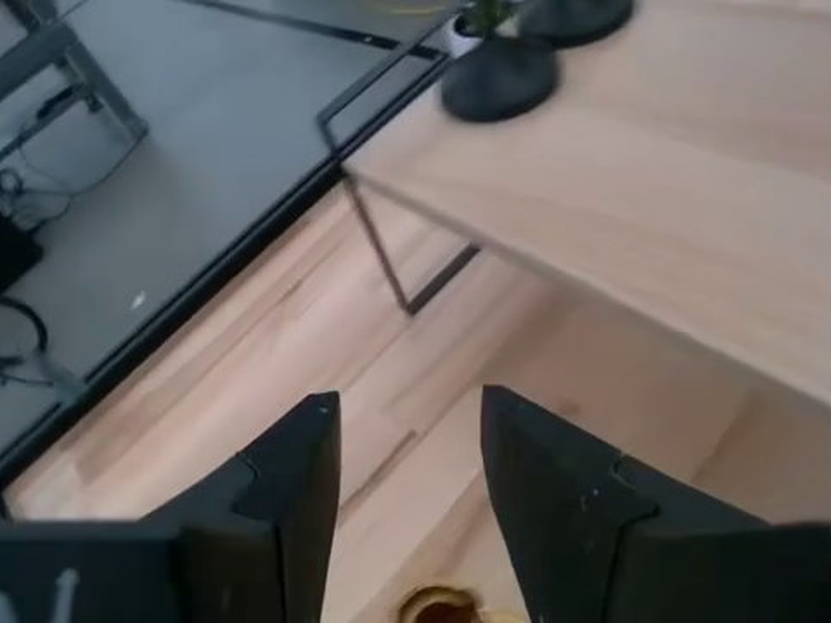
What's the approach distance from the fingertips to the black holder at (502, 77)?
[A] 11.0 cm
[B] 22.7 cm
[B] 22.7 cm
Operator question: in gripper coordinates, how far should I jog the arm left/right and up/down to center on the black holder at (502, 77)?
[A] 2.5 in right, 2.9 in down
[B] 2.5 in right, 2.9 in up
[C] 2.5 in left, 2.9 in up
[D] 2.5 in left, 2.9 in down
[B] 2.5 in right, 2.9 in up
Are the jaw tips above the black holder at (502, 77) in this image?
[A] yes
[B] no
[B] no
